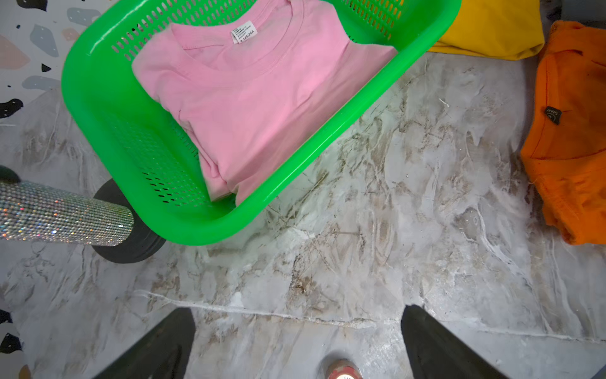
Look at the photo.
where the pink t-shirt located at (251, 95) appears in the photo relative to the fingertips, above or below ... above
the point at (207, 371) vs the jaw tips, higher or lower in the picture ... lower
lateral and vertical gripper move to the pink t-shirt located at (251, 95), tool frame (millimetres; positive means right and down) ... [-62, -72]
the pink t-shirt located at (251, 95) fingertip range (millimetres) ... 255
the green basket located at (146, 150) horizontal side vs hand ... left
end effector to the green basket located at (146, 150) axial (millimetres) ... 171
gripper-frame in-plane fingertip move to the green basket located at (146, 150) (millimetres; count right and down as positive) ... [-172, -22]
